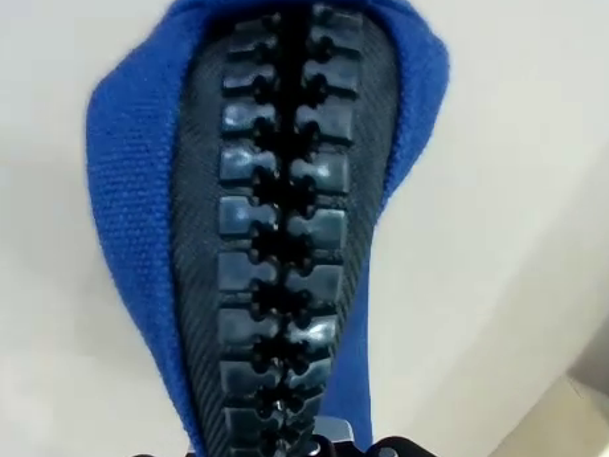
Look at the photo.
I'd like to know how much farther point (469, 423) is than point (84, 285) from where the camera is. No need to be exact.
Approximately 8 cm
I'd like to know how much farther point (1, 302) is than point (97, 60) from where the camera is. No need to be exact.
Approximately 4 cm
Please determine whether point (37, 213) is closer to the camera than point (240, 245).
Nope
Would you say point (97, 39) lies more than 30 cm from where the camera is?
Nope
Not the pixel distance, the real one: how far is point (97, 60) from point (84, 285)? No need to be exact.
Approximately 13 cm
How far is point (37, 213) away from point (469, 423)? No need to be exact.
Approximately 34 cm
